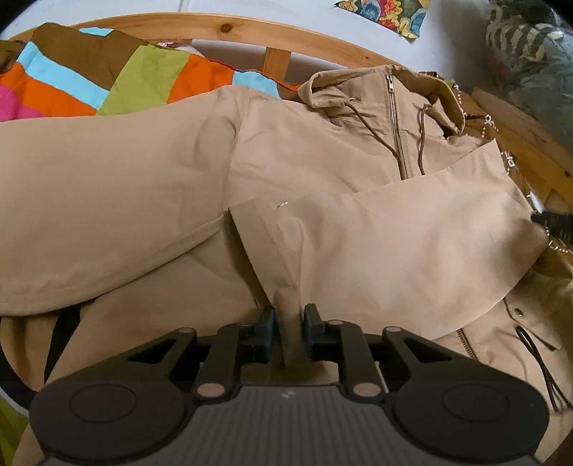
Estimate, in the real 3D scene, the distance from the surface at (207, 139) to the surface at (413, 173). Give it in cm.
27.2 cm
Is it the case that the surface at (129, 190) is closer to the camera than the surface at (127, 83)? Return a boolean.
true
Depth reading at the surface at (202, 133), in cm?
22.4 cm
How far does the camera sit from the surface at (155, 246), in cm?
15.6 cm
